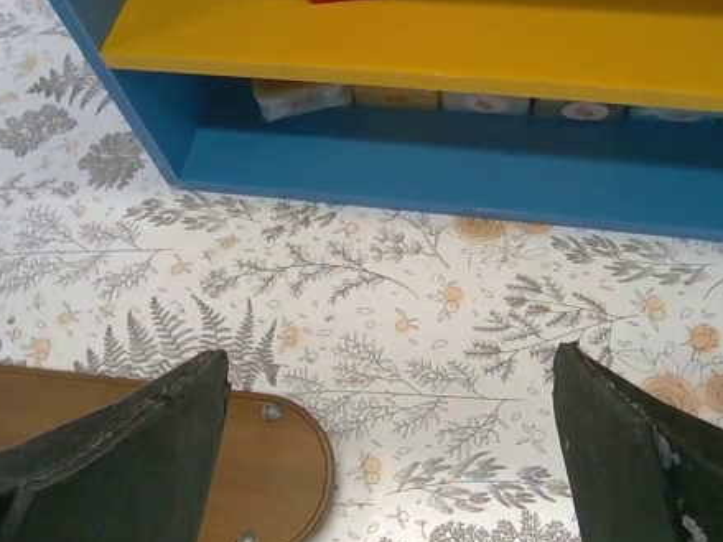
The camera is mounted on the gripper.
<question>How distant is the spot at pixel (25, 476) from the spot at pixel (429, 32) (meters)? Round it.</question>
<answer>0.36 m</answer>
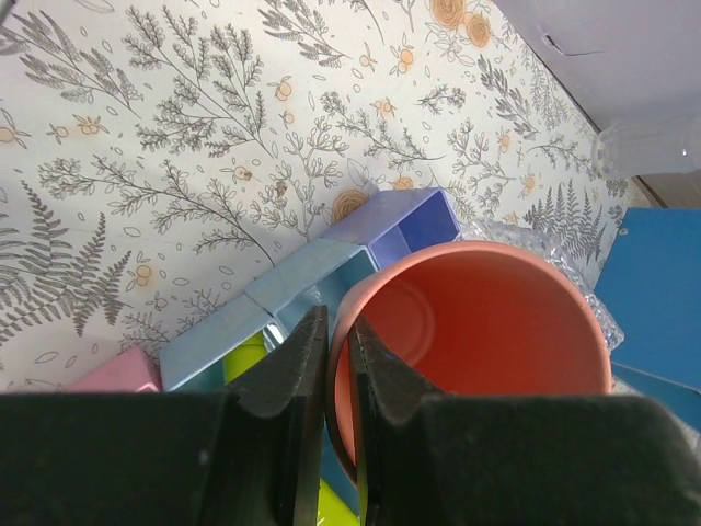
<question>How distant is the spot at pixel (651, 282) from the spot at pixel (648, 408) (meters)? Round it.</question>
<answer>0.57 m</answer>
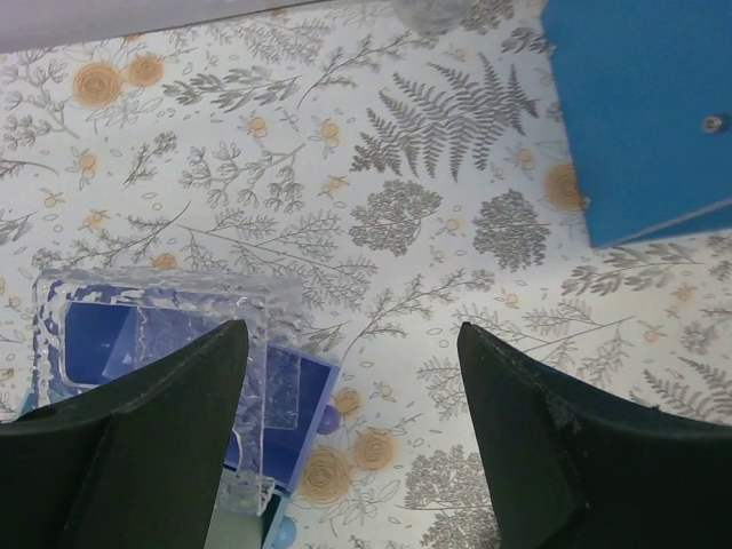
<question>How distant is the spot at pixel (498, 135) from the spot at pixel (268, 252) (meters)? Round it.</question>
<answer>0.20 m</answer>
